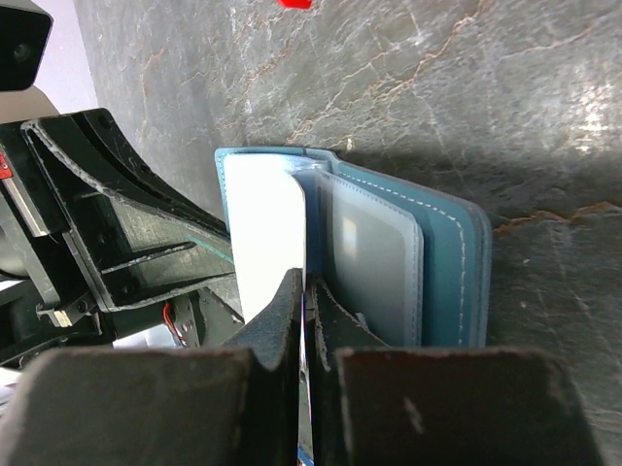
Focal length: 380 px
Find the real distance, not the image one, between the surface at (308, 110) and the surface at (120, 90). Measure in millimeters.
Estimated: 339 millimeters.

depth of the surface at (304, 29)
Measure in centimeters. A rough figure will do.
That's 14 centimeters.

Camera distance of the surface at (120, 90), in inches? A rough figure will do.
It's roughly 16 inches from the lens.

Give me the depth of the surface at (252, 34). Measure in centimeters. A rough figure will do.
I'd say 17 centimeters.

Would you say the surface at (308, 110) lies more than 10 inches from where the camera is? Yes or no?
No.

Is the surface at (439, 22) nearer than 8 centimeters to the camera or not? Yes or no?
No.

